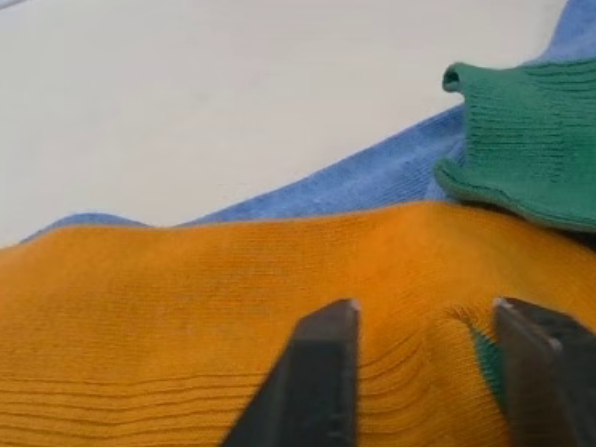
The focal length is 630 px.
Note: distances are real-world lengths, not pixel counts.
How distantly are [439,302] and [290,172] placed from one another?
0.280ft

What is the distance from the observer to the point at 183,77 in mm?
238

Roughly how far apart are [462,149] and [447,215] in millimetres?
30

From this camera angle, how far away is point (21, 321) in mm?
127

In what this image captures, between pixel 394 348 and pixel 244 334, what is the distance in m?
0.034

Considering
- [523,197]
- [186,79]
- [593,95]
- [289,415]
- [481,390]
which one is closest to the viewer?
[289,415]

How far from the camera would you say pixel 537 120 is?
5.53 inches

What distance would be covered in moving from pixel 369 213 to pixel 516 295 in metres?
0.047

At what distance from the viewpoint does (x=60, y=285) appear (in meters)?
0.134

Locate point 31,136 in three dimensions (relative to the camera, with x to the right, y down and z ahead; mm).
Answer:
(-85, -27, 215)

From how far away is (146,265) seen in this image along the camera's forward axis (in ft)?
0.455

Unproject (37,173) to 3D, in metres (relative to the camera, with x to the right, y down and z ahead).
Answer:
(-0.076, -0.014, 0.196)

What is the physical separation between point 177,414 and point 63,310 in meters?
0.036

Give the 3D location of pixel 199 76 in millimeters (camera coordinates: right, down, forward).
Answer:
(-35, -53, 238)

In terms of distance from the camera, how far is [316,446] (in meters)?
0.064

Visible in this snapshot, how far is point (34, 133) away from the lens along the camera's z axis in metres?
0.216

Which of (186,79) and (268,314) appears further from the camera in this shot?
(186,79)

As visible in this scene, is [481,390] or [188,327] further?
[188,327]

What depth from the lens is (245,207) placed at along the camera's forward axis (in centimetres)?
16.1

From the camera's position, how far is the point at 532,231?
0.398 feet

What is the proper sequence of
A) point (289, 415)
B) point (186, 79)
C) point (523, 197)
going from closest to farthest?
point (289, 415)
point (523, 197)
point (186, 79)

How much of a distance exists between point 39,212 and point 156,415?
0.090m

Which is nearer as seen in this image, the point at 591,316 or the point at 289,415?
the point at 289,415
